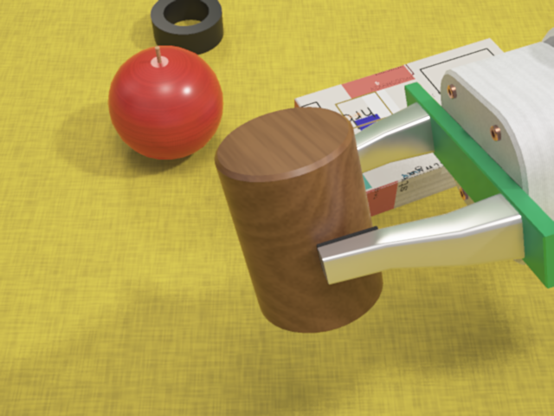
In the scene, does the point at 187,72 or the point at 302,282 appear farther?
the point at 187,72

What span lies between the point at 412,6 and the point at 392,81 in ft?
0.383

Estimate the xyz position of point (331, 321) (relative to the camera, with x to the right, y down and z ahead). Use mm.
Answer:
(18, 37, 253)

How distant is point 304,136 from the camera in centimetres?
23.9

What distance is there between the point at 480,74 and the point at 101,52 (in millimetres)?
353

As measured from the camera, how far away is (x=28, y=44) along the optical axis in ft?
1.810

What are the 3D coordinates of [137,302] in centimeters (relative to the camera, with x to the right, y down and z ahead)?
(-7.4, 5.0, 41.3)

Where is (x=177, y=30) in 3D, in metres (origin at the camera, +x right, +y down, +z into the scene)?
(-0.068, -0.120, 0.529)

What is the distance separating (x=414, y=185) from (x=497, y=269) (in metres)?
0.065

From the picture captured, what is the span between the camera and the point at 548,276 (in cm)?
21.6

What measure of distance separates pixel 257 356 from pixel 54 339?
0.343 ft

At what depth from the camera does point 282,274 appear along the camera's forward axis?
0.244 metres

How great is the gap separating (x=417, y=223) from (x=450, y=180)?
23.1 centimetres

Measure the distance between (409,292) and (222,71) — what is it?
210 mm

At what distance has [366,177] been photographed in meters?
0.435

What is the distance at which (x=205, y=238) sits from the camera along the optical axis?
1.443 ft

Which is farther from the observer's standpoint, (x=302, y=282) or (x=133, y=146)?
(x=133, y=146)

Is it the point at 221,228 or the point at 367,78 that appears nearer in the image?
the point at 221,228

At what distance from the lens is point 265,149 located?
9.37 inches

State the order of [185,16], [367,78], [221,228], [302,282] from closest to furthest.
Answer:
[302,282] < [221,228] < [367,78] < [185,16]

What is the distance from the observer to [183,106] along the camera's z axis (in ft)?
1.427

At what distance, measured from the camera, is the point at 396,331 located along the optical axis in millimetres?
400

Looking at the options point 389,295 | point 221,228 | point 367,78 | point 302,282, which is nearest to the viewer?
point 302,282
